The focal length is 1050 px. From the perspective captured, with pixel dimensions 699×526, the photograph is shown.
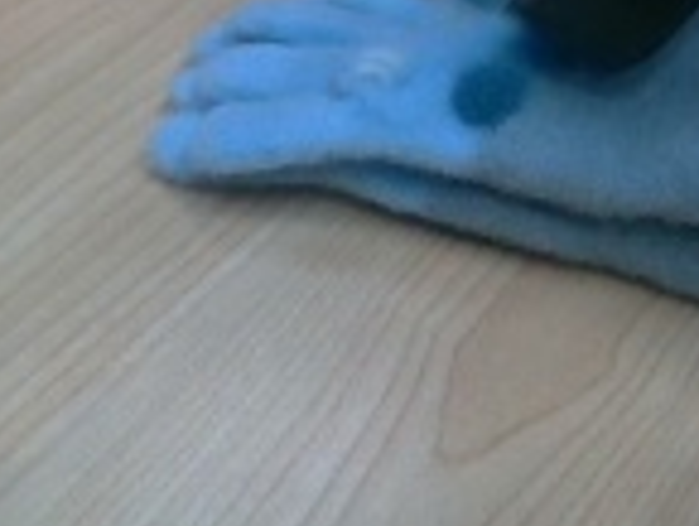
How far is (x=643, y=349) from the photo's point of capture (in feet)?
0.574

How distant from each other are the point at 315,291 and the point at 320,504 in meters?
0.044

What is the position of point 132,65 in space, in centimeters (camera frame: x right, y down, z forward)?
(-5.0, -4.5, 23.7)

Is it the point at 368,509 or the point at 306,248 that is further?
the point at 306,248

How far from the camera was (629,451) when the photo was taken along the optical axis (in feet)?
0.524

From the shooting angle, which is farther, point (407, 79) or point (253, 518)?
point (407, 79)

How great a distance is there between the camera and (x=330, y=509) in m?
0.150

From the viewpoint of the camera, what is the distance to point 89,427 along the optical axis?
0.159 meters

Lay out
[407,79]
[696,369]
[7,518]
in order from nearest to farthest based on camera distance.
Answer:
[7,518] → [696,369] → [407,79]

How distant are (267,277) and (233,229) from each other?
0.015 meters

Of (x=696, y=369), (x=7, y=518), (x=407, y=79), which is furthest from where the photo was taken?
(x=407, y=79)

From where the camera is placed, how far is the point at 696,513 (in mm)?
151

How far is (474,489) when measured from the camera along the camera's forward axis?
0.502 feet

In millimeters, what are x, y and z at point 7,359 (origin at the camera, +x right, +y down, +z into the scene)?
(-57, 16, 169)

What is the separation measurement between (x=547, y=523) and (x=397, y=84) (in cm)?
8.4

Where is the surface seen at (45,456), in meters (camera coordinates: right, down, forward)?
(-0.046, 0.029, 0.154)

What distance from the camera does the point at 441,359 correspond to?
0.172 meters

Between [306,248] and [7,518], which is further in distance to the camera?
[306,248]

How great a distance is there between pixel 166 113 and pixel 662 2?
0.105m

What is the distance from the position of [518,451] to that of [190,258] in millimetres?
68

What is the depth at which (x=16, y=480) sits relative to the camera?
0.151 meters

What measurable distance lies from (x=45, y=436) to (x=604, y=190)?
9.8cm

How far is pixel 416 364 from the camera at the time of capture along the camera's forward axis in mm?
171
